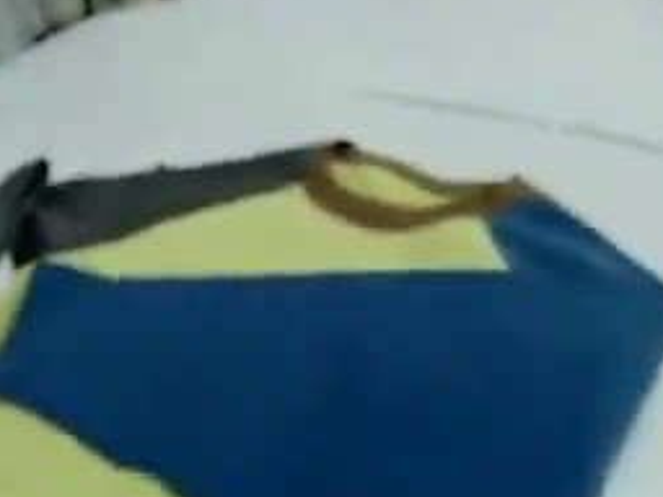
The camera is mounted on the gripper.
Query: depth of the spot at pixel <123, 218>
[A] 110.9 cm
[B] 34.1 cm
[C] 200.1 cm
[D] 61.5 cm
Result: B
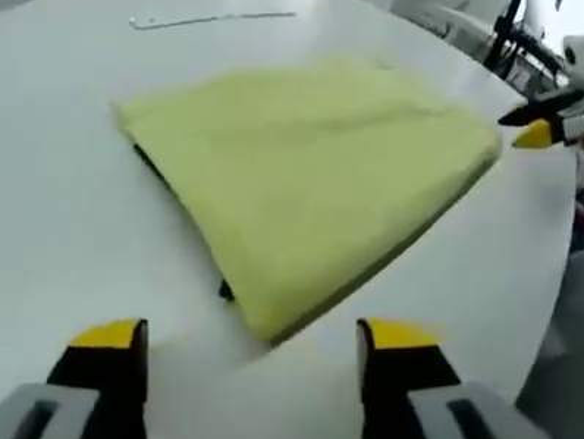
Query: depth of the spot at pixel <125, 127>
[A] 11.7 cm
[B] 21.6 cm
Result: B
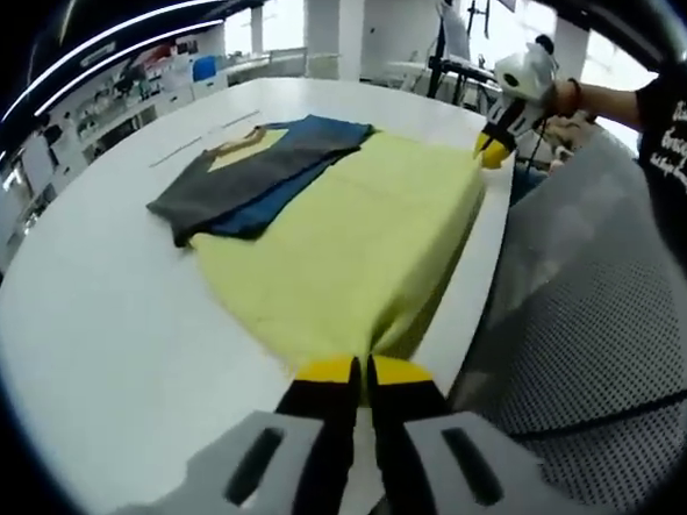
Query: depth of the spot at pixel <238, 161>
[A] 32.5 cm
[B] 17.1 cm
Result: A
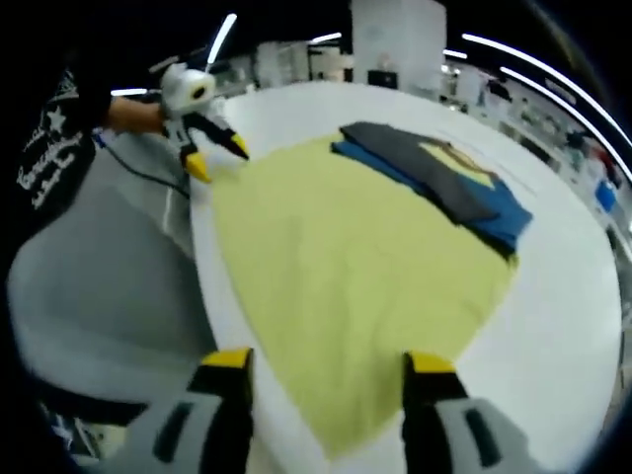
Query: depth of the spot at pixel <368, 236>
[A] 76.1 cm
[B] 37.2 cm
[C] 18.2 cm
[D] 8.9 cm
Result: C
